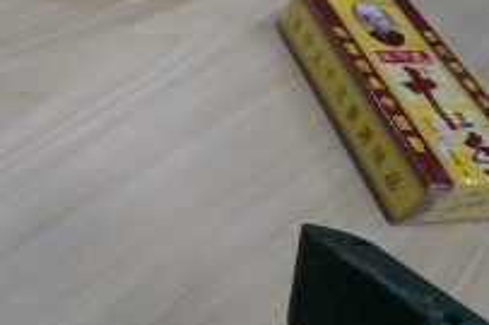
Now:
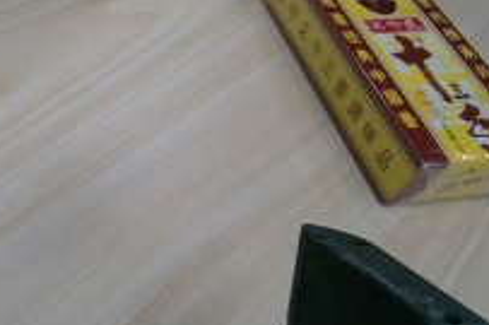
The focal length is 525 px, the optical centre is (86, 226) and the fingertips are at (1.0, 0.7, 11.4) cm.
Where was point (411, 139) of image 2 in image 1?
[419, 162]
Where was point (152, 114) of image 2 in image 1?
[175, 129]
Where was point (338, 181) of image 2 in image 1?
[349, 200]
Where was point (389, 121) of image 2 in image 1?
[398, 145]
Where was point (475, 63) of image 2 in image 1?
[478, 95]
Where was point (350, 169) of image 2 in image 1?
[360, 189]
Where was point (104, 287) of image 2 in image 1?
[130, 288]
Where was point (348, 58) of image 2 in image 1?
[359, 86]
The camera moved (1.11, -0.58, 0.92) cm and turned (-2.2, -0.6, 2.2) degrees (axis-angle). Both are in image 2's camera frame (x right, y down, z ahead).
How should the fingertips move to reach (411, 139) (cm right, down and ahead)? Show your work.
In image 1: (419, 162)
Lens distortion: small
Corrected for the turn = (419, 162) rotated by (2.2, 0.6, -2.2) degrees = (426, 128)
Disparity in x = 426 - 411 = 15 px
Pixels from centre = 426 - 86 = 340 px
Depth = (focal length * move right - pixels from centre * move ahead) / disparity = (525 * 1.11 - 340 * 0.92) / 15 = (582.75 - 312.8) / 15 = 269.95 / 15 = 18.0 cm
Right of the camera = (x - centre x) * depth / focal length = (411 - 86) * 18.0 / 525 = 11.1 cm
Down from the camera = (y - centre y) * depth / focal length = (139 - 226) * 18.0 / 525 = -3.0 cm
From the fingertips = (right, down, depth) - fingertips = (11.1, -3.0, 18.0) - (1.0, 0.7, 11.4) = (10.1, -3.7, 6.6) cm
Between the fingers? no
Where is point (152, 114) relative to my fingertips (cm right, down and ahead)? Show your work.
In image 1: (175, 129)
Lens distortion: small
Corrected for the turn = (175, 129) rotated by (2.2, 0.6, -2.2) degrees = (177, 104)
Disparity in x = 177 - 152 = 25 px
Pixels from centre = 177 - 86 = 91 px
Depth = (focal length * move right - pixels from centre * move ahead) / disparity = (525 * 1.11 - 91 * 0.92) / 25 = (582.75 - 83.72) / 25 = 499.03 / 25 = 20.0 cm
Right of the camera = (x - centre x) * depth / focal length = (152 - 86) * 20.0 / 525 = 2.5 cm
Down from the camera = (y - centre y) * depth / focal length = (114 - 226) * 20.0 / 525 = -4.3 cm
From the fingertips = (right, down, depth) - fingertips = (2.5, -4.3, 20.0) - (1.0, 0.7, 11.4) = (1.5, -5.0, 8.6) cm
Between the fingers? no
